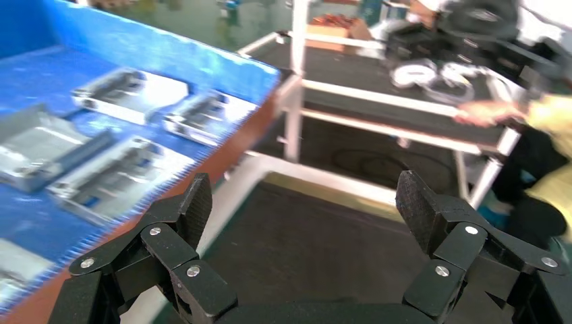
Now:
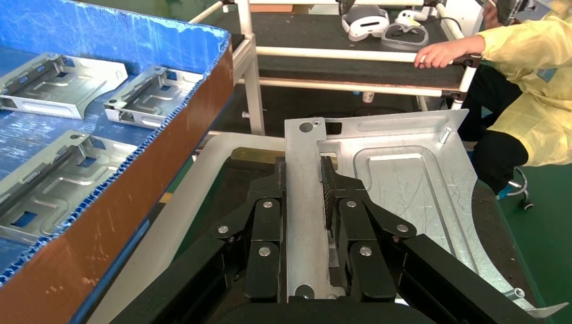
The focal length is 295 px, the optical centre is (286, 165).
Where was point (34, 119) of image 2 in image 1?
[108, 120]
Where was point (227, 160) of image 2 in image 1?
[260, 181]
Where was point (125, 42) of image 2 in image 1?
[189, 66]
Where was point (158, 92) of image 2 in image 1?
[209, 112]
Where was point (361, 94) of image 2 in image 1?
[398, 138]
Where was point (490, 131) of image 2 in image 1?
[529, 198]
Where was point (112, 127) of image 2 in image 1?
[167, 136]
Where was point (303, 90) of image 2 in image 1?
[341, 125]
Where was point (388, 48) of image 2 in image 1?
[430, 98]
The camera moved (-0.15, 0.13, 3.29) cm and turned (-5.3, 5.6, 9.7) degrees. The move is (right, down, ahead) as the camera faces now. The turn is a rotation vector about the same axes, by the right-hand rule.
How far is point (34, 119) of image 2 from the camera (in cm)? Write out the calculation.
Match in image 1: (108, 120)
Lens distortion: small
Corrected for the turn = (108, 120) rotated by (5.3, -5.6, -9.7) degrees = (55, 124)
Parallax in x = 55 - 34 = 21 px
Pixels from centre = 55 - 286 = -231 px
Depth = (focal length * move right - pixels from centre * move ahead) / parallax = (295 * (-0.15) - (-231) * 3.29) / 21 = (-44.25 - (-759.99)) / 21 = 715.74 / 21 = 34.1 cm
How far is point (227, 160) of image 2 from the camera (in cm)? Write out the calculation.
Match in image 1: (260, 181)
Lens distortion: small
Corrected for the turn = (260, 181) rotated by (5.3, -5.6, -9.7) degrees = (232, 160)
Parallax in x = 232 - 227 = 5 px, too small to triangulate
Estimated depth: about 66.0 cm
